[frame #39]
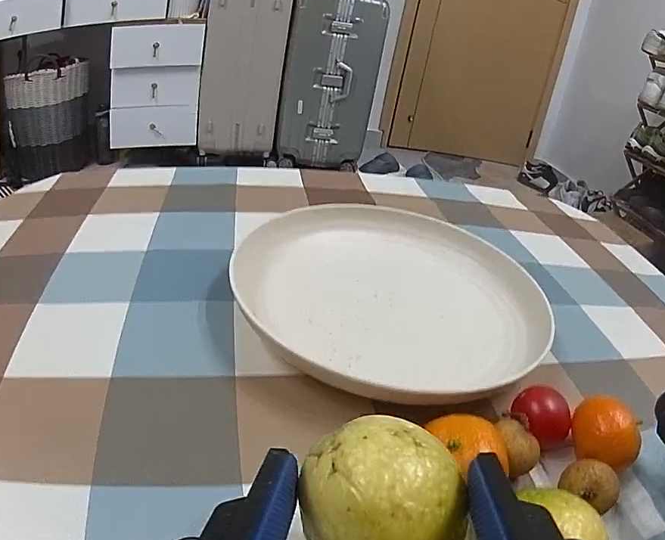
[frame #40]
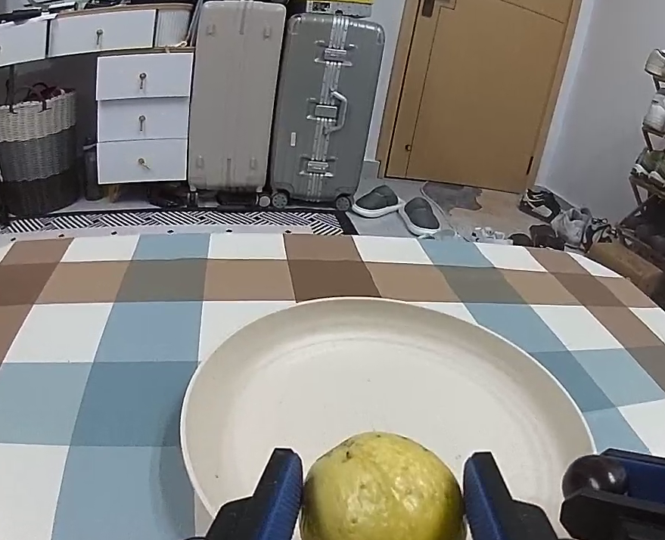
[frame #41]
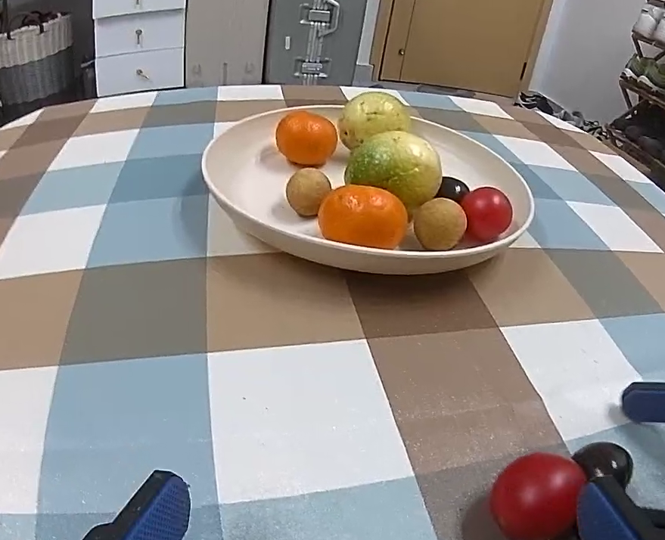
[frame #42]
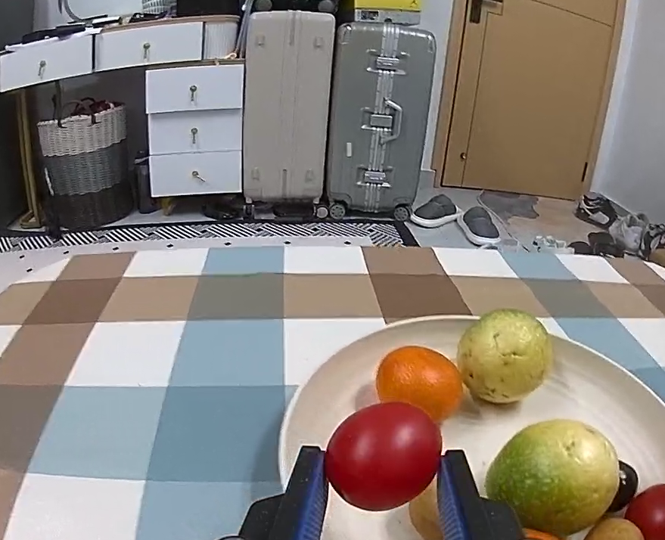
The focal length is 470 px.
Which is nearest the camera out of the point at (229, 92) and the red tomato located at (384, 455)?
The red tomato located at (384, 455)

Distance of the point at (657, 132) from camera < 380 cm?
Yes

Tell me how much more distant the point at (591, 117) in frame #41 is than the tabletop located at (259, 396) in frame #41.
201 cm

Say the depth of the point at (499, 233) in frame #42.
191 cm

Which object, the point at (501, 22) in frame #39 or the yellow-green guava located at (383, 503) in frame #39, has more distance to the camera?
The point at (501, 22) in frame #39

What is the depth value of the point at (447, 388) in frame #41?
20 cm

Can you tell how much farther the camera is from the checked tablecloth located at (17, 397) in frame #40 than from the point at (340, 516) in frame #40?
14 cm

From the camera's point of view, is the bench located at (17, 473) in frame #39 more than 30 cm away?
No

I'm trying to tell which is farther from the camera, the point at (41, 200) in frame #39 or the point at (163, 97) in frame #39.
The point at (163, 97) in frame #39

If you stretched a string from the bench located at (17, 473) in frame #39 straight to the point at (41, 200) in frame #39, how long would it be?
35 cm

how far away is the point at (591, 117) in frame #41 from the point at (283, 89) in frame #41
231 cm

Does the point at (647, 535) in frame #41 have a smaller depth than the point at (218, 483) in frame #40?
Yes

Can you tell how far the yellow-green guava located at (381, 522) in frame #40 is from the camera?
9 cm

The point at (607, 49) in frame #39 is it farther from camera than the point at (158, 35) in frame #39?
Yes

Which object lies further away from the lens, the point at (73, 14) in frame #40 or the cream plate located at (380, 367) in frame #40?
The point at (73, 14) in frame #40

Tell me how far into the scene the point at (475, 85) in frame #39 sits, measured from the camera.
246 cm

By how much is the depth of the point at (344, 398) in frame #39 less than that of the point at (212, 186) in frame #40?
156 cm

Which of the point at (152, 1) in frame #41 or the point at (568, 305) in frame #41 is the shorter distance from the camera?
The point at (568, 305) in frame #41

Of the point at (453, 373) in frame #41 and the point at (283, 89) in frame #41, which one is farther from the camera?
The point at (283, 89) in frame #41

